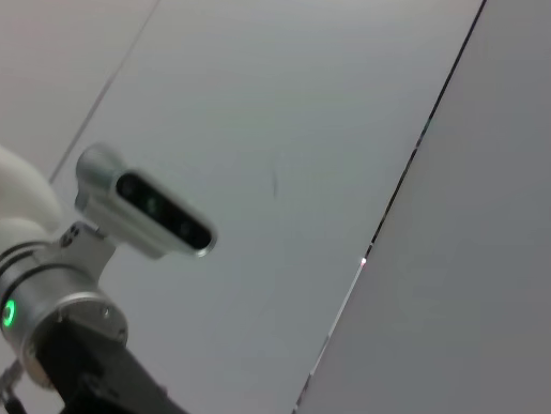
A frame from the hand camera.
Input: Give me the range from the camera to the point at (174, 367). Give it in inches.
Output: 34.3 inches
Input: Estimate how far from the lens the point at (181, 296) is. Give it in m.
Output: 0.867 meters
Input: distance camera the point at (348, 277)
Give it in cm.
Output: 96.4 centimeters
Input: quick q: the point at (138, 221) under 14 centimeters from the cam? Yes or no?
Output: No
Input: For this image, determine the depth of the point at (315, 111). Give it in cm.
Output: 92.7 centimeters
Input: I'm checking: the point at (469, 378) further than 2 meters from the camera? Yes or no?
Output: No
